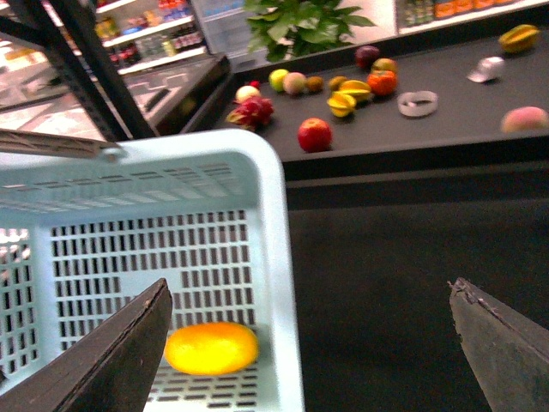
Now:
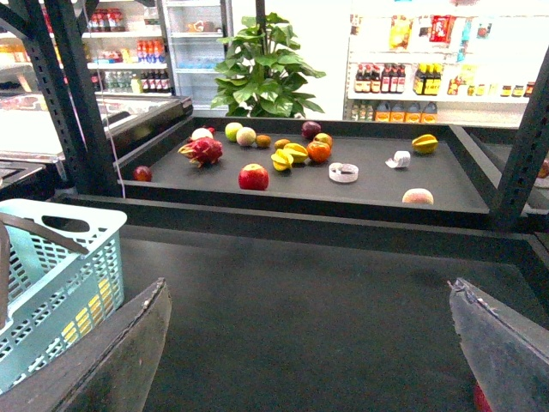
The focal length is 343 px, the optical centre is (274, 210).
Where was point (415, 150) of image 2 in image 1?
[505, 51]
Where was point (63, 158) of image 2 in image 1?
hidden
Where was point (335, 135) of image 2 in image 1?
[396, 54]
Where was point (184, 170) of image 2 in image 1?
hidden
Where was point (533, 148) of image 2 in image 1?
out of view
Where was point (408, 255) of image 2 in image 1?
[522, 200]
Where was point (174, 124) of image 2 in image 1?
[216, 86]
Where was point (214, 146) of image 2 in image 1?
[263, 105]
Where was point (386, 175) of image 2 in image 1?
[473, 94]
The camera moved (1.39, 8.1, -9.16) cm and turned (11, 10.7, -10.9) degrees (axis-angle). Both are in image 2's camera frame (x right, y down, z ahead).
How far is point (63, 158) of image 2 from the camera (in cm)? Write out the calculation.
In image 1: hidden, so can't triangulate
Depth ≈ 95.9 cm
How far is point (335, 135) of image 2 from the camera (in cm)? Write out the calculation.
In image 1: (396, 54)
Lens distortion: small
With the camera's turn undone = (396, 54) rotated by (-11, -10.7, 10.9) degrees = (341, 150)
Disparity in y = 150 - 135 = 15 px
Pixels from centre = 150 - 210 = -60 px
Depth = (focal length · move down - pixels from centre · move ahead) / disparity = (343 · 8.1 - (-60) · (-9.16)) / 15 = (2778.3 - 549.6) / 15 = 2228.7 / 15 = 148.6 cm
